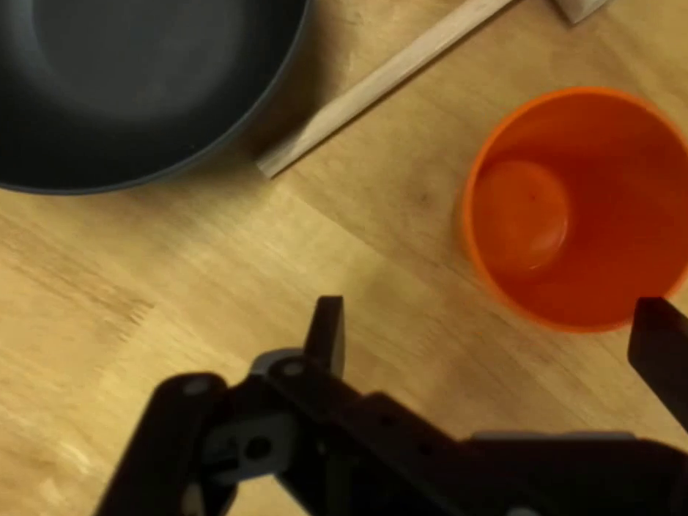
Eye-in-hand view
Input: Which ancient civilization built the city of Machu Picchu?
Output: The Inca civilization built Machu Picchu.
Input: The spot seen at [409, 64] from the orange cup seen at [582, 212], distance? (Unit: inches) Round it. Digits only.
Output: 4
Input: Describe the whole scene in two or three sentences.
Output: A dark bowl, an orange cup and a light wooden stick rest on a wooden surface, with part of another wooden piece at the top edge. The black fingers of a gripper reach in from the bottom and right of the view.
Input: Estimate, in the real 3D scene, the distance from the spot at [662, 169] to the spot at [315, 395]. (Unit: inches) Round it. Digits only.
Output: 6
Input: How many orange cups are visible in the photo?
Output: There is one orange cup.
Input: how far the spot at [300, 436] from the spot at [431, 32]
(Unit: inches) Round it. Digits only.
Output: 7
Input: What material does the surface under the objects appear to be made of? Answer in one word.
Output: Wood
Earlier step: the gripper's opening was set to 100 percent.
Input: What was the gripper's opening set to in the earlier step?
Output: The gripper's opening was set to 100 percent.
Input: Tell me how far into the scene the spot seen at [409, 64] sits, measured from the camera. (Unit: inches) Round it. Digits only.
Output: 9
